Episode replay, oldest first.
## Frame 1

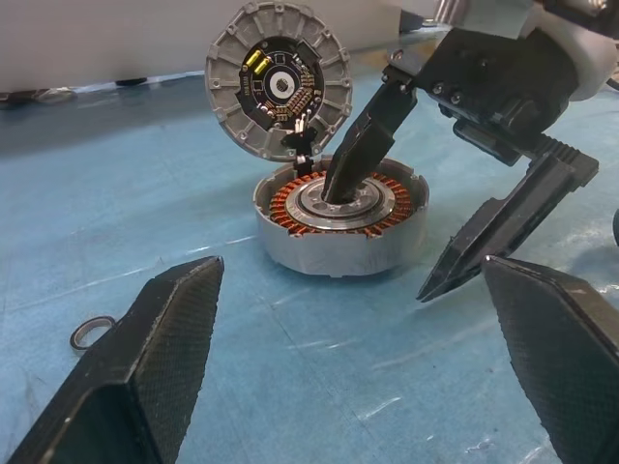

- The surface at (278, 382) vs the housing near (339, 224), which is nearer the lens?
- The surface at (278, 382)
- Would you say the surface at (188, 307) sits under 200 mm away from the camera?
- Yes
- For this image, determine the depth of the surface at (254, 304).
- 183 mm
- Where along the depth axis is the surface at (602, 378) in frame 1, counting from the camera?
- 61 mm
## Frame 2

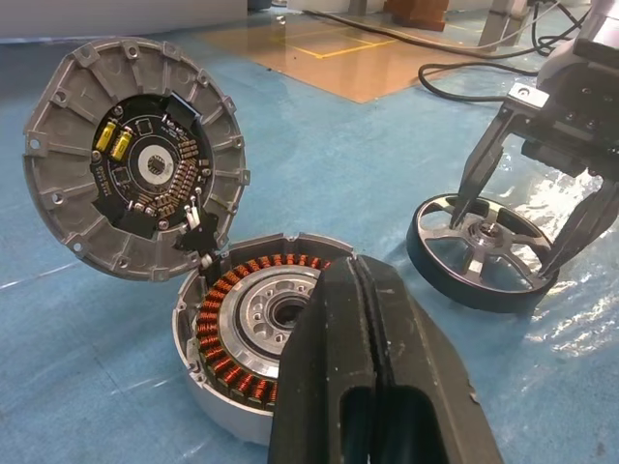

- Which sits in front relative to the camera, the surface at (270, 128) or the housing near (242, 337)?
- The housing near (242, 337)
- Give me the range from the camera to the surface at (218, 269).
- 175 mm
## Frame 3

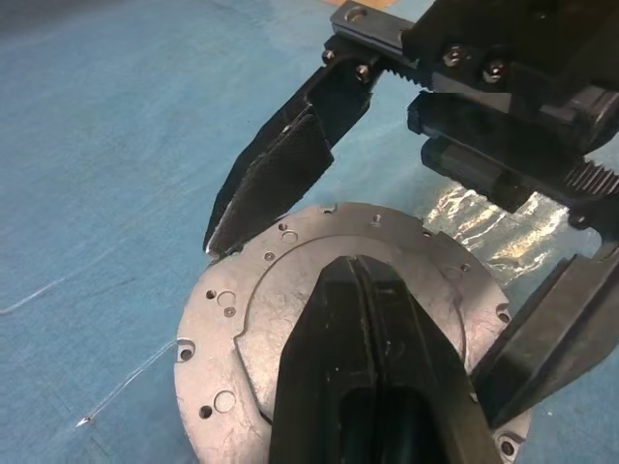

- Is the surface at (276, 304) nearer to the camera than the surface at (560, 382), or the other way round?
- The surface at (560, 382)
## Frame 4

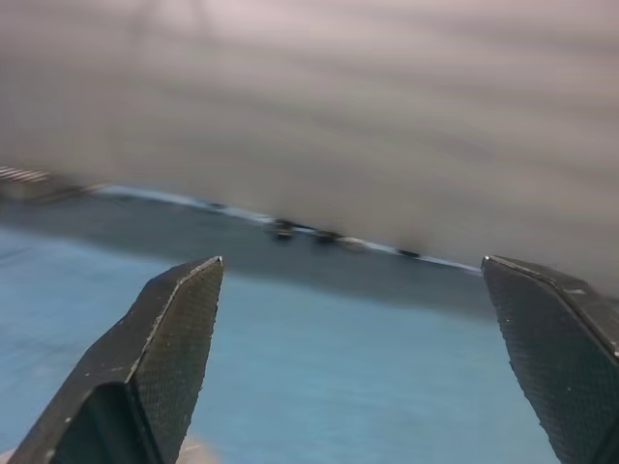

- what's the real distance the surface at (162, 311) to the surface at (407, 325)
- 372 mm
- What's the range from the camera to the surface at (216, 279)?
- 102 mm
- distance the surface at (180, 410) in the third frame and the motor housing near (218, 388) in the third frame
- 10 mm
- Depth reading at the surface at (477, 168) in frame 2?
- 213 mm
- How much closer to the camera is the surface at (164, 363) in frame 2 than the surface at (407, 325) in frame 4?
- 243 mm
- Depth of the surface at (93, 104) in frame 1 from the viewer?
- 507 mm
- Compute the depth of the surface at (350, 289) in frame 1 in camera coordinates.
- 188 mm
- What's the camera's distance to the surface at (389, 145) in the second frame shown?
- 357 mm
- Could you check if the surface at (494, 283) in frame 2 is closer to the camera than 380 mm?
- Yes
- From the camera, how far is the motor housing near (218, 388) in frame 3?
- 92 mm
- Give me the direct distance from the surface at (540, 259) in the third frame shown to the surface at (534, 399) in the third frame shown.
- 109 mm
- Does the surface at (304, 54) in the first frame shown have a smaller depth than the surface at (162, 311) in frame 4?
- No
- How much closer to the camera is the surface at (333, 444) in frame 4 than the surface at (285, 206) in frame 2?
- 37 mm
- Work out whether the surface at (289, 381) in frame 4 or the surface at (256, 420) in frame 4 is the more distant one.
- The surface at (289, 381) in frame 4
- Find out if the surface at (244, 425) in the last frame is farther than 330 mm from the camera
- No
